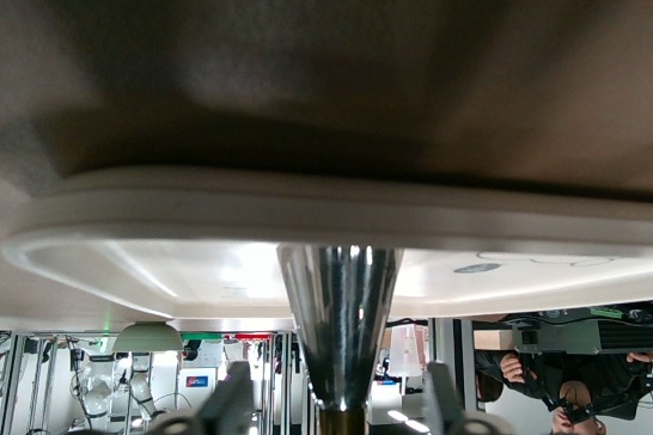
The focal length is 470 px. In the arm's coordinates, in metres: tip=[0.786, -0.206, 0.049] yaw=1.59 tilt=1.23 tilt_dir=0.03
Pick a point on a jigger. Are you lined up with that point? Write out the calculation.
Jigger: at (337, 285)
Where the gripper would land, going straight down: (335, 271)
Error right in the picture ≈ 0.004 m
Error up in the picture ≈ 0.042 m, ignoring height (the point only appears below the landing spot because of the viewpoint)
Picture right, in the arm's axes = (cos(yaw), sin(yaw)) = (cos(1.59), sin(1.59)) = (-0.019, 1.000)
Picture up, in the arm's axes = (-sin(yaw), cos(yaw)) = (-1.000, -0.019)
Move = error right · picture right + error up · picture up = 0.004 · (-0.019, 1.000) + 0.042 · (-1.000, -0.019) = (-0.042, 0.003) m
Goal = tip + move = (0.786, -0.206) + (-0.042, 0.003) = (0.744, -0.203) m
Distance to move = √((-0.042)² + 0.003²) = 0.042 m
Lined up (within 0.02 m)? 0.042 ≥ 0.02, so no
